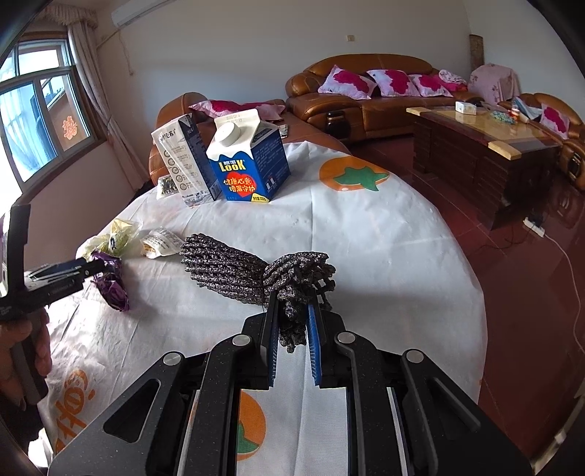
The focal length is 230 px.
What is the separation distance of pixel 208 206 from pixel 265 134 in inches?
5.06

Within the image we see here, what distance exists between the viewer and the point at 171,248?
23.1cm

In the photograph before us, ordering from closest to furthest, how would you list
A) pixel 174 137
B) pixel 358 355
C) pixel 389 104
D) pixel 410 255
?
pixel 358 355 → pixel 410 255 → pixel 174 137 → pixel 389 104

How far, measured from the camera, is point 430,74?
1.790m

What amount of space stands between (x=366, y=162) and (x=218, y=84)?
2.506 metres

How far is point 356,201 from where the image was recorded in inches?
8.68

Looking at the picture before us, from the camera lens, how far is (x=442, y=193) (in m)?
1.122

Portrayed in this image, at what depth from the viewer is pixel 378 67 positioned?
181.0 centimetres

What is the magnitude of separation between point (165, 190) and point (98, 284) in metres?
0.237

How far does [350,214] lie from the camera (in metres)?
0.211

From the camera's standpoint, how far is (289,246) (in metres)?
0.204

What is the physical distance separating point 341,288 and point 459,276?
0.091 m

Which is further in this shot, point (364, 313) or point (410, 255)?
point (410, 255)

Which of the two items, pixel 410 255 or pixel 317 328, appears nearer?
pixel 317 328

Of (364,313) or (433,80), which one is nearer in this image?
(364,313)

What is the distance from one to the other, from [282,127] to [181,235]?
1337 mm

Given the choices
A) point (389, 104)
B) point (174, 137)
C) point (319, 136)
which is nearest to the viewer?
point (174, 137)

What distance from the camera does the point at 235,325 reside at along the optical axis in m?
0.156

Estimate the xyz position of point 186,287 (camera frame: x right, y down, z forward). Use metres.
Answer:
(-0.099, 0.045, 0.198)

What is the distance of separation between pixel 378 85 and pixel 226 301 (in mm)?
2470

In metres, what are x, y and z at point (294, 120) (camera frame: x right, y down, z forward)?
(0.036, -0.896, 1.520)

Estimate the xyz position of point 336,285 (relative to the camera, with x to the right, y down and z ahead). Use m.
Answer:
(0.034, 0.032, 0.158)

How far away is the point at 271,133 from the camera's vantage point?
0.835ft
